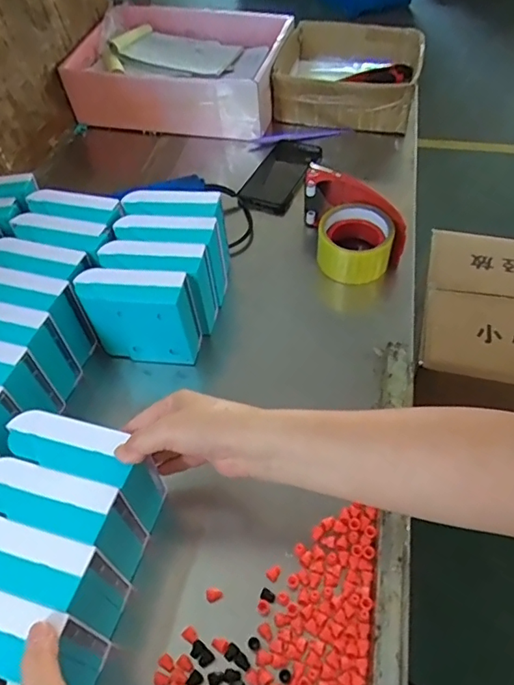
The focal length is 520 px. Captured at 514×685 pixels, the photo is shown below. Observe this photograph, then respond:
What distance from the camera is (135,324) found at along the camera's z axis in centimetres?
54.2

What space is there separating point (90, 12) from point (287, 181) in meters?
0.45

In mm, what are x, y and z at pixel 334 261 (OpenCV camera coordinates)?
(94, -98, 629)

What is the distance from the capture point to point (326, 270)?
649 millimetres

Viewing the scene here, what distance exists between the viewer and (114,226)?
1.929ft

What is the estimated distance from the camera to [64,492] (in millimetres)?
395

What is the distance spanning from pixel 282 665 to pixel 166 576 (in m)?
0.16

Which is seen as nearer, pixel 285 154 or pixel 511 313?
pixel 285 154

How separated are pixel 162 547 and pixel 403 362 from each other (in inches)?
12.19

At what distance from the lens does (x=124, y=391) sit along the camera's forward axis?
0.65 meters

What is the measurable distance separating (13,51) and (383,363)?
683mm

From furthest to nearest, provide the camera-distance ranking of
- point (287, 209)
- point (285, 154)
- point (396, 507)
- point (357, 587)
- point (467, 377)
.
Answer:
point (467, 377), point (285, 154), point (287, 209), point (357, 587), point (396, 507)

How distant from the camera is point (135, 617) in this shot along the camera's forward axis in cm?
49.4

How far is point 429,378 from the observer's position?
1.04m

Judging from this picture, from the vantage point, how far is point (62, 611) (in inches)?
13.47

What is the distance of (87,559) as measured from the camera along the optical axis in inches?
14.30

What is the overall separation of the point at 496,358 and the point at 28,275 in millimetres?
864

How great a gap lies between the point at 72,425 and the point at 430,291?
90.4cm

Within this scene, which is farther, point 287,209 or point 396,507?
point 287,209

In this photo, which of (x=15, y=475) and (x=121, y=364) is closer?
(x=15, y=475)

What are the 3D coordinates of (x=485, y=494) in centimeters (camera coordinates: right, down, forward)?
(15.0, 10.0, 34.1)

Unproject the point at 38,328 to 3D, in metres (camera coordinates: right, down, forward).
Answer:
(-0.211, -0.013, 0.501)

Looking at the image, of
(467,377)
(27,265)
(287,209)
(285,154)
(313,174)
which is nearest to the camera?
(27,265)
